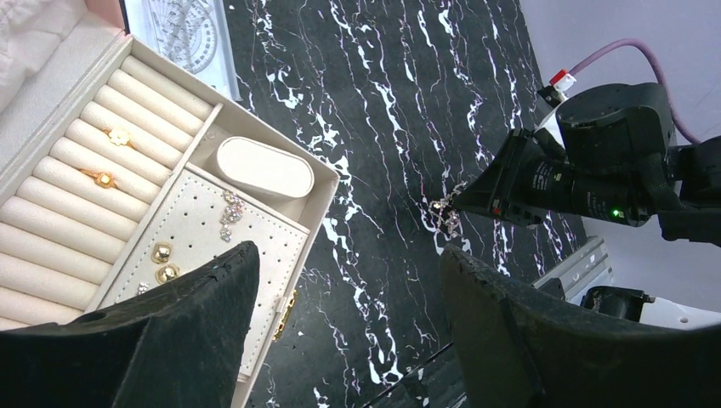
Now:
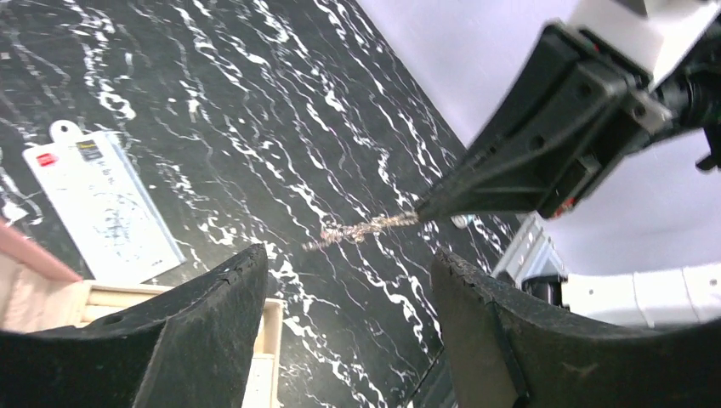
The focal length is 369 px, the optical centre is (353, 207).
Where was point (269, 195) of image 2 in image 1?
[350, 79]
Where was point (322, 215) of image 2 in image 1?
[397, 128]
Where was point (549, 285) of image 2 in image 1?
[625, 300]
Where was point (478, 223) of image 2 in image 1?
[546, 218]
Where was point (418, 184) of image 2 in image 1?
[500, 147]
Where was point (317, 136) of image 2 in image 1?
[418, 47]
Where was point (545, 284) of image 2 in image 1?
[620, 298]
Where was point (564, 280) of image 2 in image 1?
[649, 300]
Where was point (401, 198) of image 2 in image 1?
[480, 153]
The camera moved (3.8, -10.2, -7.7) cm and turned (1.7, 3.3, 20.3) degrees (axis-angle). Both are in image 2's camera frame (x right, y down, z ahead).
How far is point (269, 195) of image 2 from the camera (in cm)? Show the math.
Match in image 1: (350, 79)
Lens distortion: small
With the camera's turn undone = (350, 79) rotated by (-1.7, -3.3, -20.3) degrees = (287, 103)
Disparity in y = 103 - 195 = -92 px
Pixels from centre = 103 - 207 = -104 px
Depth = (focal length * move down - pixels from centre * move ahead) / disparity = (369 * (-10.2) - (-104) * (-7.7)) / (-92) = (-3763.8 - 800.8) / (-92) = -4564.6 / (-92) = 49.6 cm
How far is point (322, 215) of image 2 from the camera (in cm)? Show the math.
Match in image 1: (397, 128)
Lens distortion: small
With the camera's turn undone = (397, 128) rotated by (-1.7, -3.3, -20.3) degrees = (348, 133)
Disparity in y = 133 - 215 = -82 px
Pixels from centre = 133 - 207 = -74 px
Depth = (focal length * move down - pixels from centre * move ahead) / disparity = (369 * (-10.2) - (-74) * (-7.7)) / (-82) = (-3763.8 - 569.8) / (-82) = -4333.6 / (-82) = 52.8 cm
